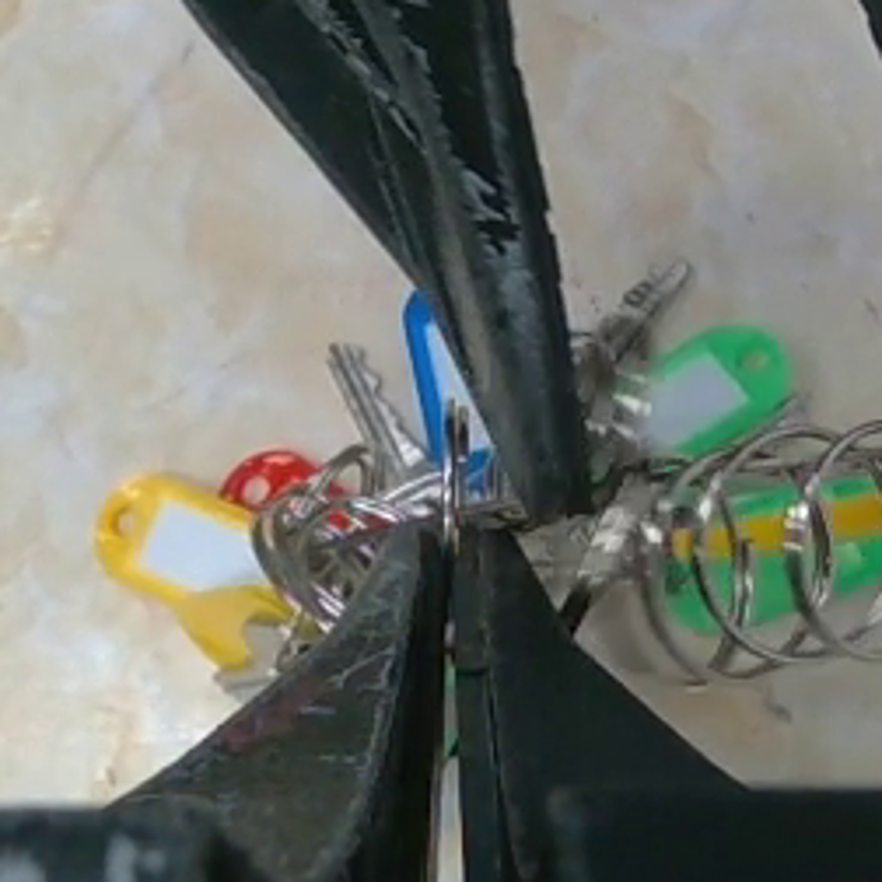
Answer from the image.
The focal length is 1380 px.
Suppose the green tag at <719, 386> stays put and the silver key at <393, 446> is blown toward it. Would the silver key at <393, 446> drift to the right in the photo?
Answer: yes
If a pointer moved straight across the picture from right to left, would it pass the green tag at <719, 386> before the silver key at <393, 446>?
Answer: yes
